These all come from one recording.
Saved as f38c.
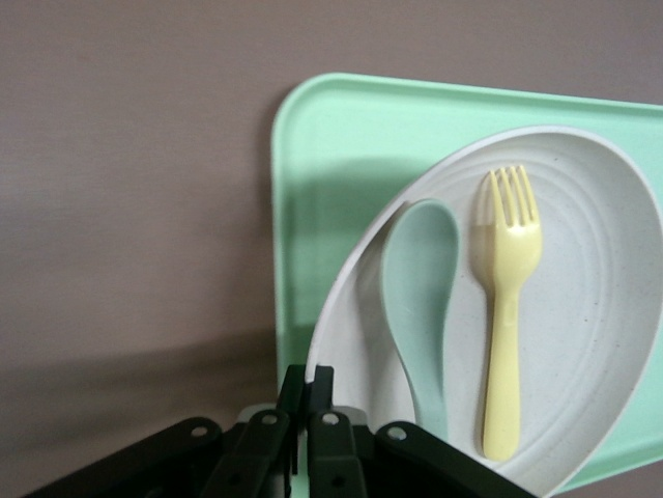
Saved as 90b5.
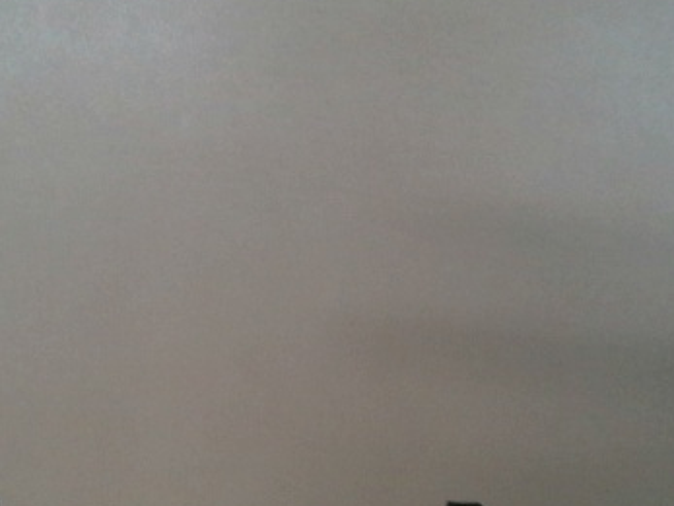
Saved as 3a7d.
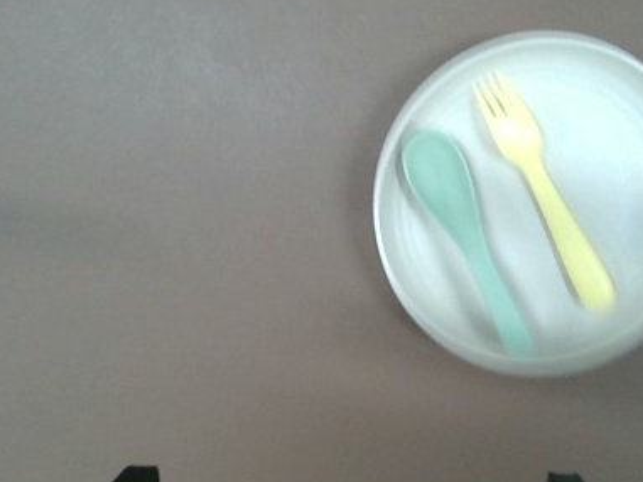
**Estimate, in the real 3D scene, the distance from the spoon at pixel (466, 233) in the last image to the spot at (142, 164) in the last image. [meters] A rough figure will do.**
0.21

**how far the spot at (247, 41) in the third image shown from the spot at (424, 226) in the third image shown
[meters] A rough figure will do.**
0.16

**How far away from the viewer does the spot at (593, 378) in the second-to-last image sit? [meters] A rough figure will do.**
0.66

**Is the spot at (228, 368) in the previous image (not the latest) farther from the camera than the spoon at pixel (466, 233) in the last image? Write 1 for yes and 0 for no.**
1

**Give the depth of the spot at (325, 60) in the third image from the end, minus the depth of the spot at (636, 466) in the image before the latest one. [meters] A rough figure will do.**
-0.48

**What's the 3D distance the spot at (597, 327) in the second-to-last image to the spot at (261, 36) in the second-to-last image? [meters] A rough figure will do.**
0.37

